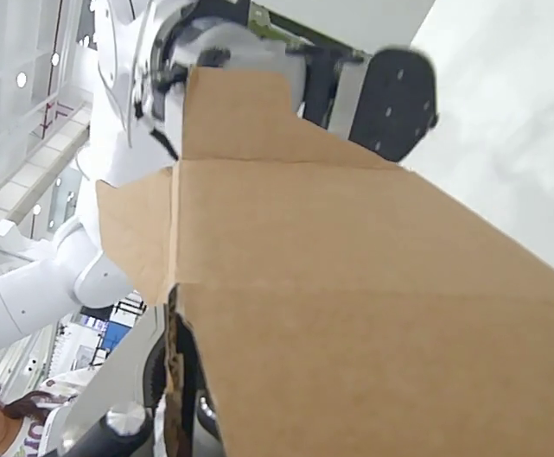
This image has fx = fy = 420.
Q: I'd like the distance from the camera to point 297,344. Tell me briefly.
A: Maybe 66 millimeters.
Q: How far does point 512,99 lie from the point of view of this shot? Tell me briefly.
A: Roughly 348 millimeters from the viewpoint.
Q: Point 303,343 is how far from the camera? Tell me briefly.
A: Roughly 66 millimeters from the viewpoint.
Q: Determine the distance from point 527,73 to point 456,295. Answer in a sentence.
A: That's roughly 322 millimeters.
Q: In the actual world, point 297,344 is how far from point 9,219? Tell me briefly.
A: approx 6361 millimeters
